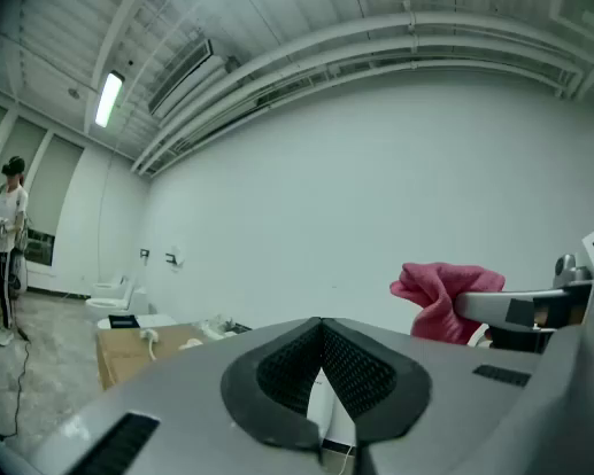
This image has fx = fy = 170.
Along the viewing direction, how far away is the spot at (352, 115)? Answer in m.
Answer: 1.030m
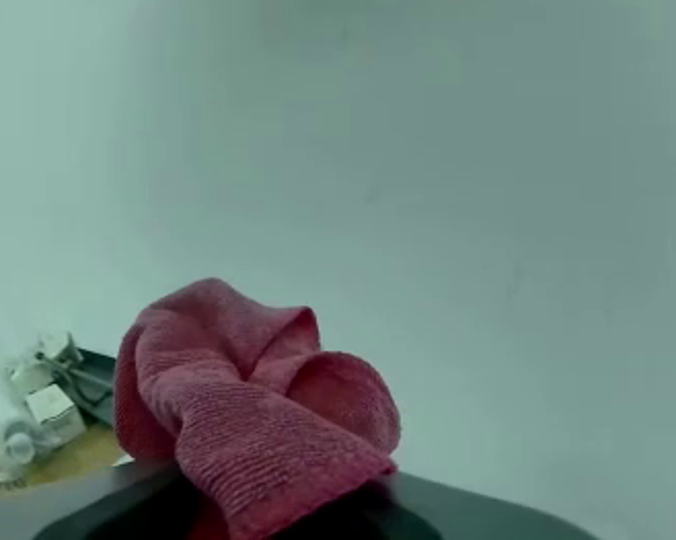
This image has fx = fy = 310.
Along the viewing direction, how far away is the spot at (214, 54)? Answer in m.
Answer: 0.251m
